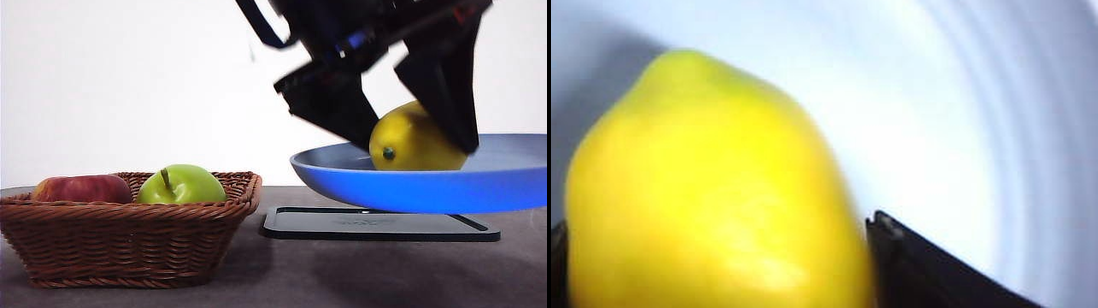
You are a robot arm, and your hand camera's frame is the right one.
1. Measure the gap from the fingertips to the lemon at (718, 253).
3.5 cm
